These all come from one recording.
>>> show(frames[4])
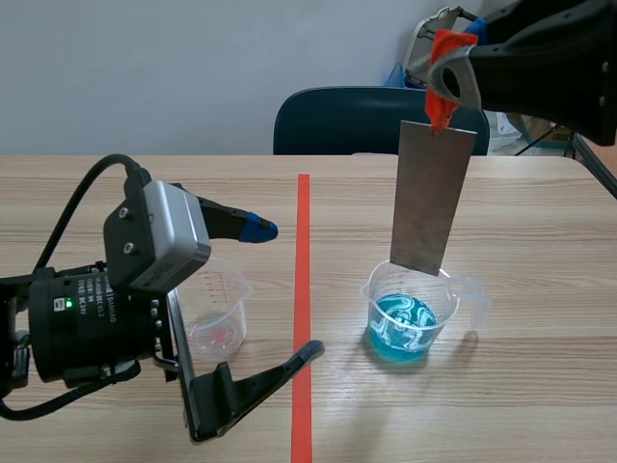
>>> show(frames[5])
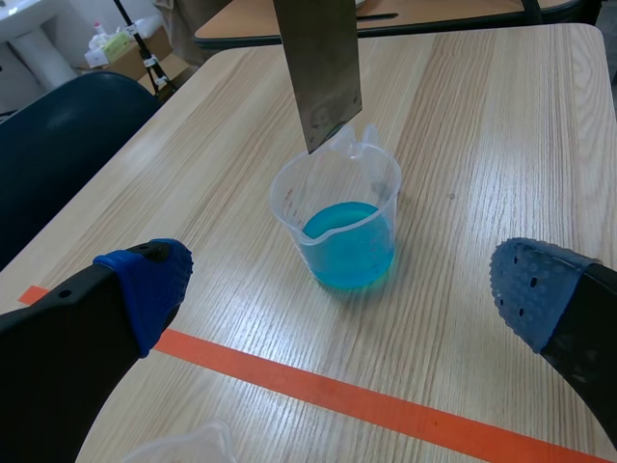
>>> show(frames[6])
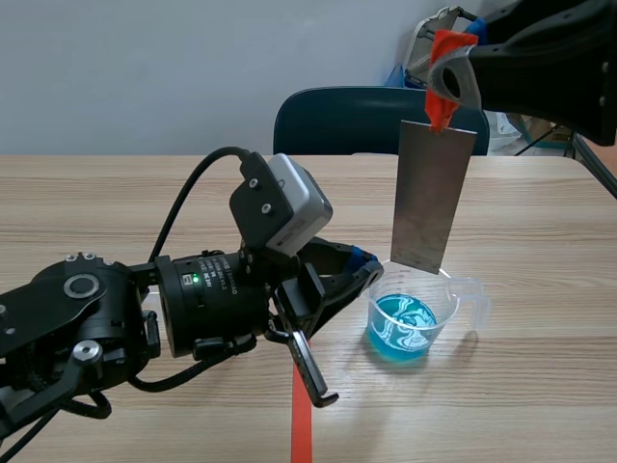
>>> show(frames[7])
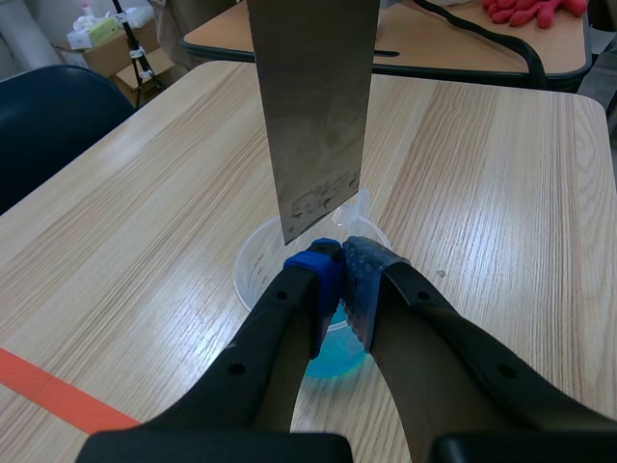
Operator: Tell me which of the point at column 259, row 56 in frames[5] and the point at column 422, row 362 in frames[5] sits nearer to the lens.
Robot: the point at column 422, row 362 in frames[5]
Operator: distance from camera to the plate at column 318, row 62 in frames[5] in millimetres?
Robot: Approximately 176 millimeters.
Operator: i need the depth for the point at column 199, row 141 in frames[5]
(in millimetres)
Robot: The depth is 515 millimeters.
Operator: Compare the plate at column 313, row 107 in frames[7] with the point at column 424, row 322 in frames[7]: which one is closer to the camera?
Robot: Looks like the point at column 424, row 322 in frames[7].
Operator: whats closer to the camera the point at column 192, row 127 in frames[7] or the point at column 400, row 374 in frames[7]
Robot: The point at column 400, row 374 in frames[7].
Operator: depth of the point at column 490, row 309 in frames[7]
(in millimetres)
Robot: Maybe 285 millimeters.
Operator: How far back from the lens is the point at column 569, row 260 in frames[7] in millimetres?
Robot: Roughly 307 millimeters from the viewpoint.
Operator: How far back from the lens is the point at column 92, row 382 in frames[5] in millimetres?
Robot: The depth is 79 millimeters.
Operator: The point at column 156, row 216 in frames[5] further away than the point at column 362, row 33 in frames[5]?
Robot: no
